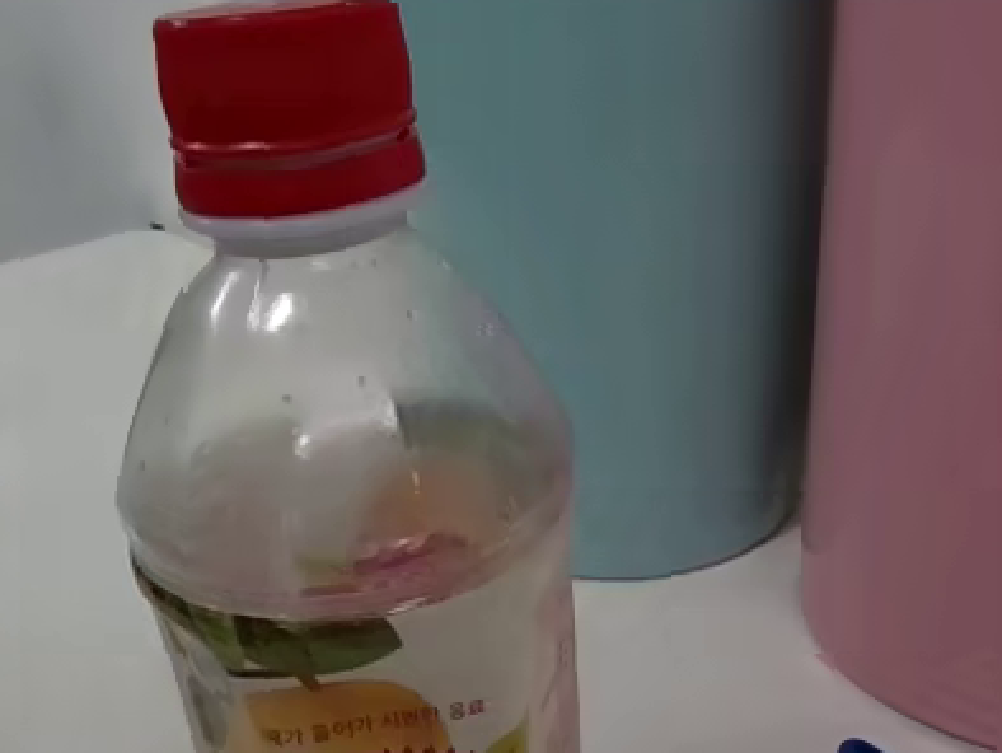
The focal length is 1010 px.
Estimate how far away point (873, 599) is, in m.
0.29
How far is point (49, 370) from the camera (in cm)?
59.9
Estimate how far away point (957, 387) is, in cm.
23.9
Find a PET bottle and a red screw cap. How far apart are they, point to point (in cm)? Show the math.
PET bottle: pixel (354, 644), depth ≈ 12.8 cm
Red screw cap: pixel (288, 108), depth ≈ 11.1 cm
Gap in the image plane ≈ 6.2 cm
Depth gap = 12.8 - 11.1 = 1.7 cm
Total distance = sqrt(gap in the image plane^2 + depth gap^2) = sqrt(6.2^2 + 1.7^2) = 6.4 cm
